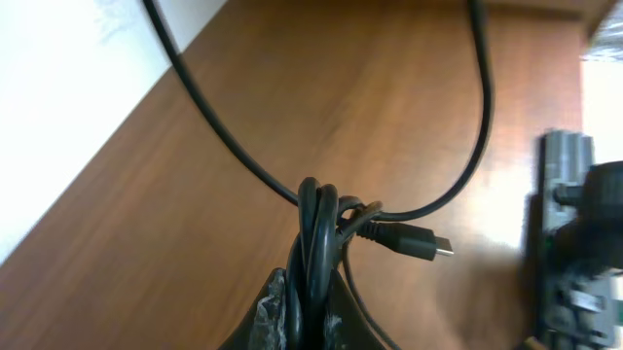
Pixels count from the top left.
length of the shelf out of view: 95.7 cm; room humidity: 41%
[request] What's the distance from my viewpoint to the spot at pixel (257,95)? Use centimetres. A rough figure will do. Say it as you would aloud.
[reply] sixty-two centimetres
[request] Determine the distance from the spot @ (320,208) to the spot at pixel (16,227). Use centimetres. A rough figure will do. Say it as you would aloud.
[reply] sixty-three centimetres
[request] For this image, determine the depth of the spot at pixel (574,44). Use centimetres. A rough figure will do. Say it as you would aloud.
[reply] sixty centimetres
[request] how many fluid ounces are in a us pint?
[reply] there are 16 us fluid ounces in a us pint.
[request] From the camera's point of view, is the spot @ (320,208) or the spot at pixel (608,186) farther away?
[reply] the spot at pixel (608,186)
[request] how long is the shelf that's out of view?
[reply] 95.7 cm
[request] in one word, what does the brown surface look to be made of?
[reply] wood
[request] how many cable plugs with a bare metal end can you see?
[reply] just one
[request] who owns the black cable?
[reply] i can't tell who owns the cable from a photo.
